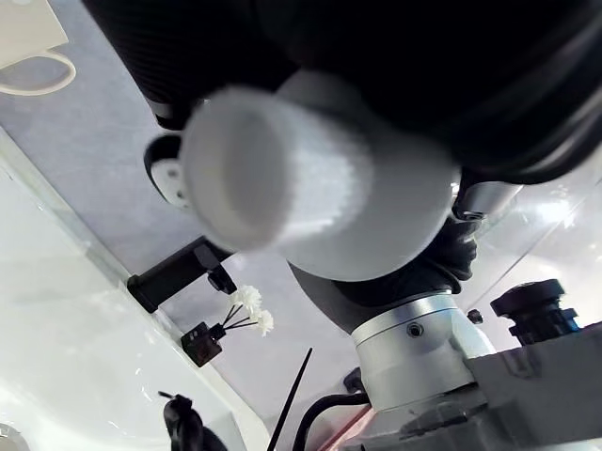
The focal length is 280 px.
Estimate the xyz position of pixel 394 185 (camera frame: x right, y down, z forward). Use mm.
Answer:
(19, -11, 61)

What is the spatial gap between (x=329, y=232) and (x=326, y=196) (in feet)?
0.035

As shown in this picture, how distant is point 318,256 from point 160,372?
14.58 inches

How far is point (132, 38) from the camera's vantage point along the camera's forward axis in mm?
52

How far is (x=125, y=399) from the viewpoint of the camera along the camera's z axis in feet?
1.049

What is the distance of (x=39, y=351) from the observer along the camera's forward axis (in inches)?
10.61

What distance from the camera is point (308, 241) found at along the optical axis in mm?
65

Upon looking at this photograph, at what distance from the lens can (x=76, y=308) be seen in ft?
0.950

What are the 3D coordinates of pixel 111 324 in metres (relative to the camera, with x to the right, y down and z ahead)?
(-0.215, 0.098, 0.310)

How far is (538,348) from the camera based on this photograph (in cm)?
6.3

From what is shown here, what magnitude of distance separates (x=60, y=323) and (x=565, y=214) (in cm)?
120.8

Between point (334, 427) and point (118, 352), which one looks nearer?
point (118, 352)

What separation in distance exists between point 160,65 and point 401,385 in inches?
4.02

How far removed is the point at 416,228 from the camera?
0.065 meters

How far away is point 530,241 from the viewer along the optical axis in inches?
33.42

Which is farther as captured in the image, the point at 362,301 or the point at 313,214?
the point at 362,301

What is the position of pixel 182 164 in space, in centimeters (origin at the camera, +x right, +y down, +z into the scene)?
(-2.8, -1.6, 6.3)

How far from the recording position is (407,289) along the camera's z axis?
90mm

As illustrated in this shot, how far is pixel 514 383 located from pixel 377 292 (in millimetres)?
39

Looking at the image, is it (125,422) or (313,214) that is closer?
(313,214)

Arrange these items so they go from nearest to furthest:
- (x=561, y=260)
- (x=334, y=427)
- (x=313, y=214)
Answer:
1. (x=313, y=214)
2. (x=334, y=427)
3. (x=561, y=260)

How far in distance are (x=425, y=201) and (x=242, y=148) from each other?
4.1 cm

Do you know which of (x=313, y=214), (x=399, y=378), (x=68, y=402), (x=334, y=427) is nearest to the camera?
(x=313, y=214)
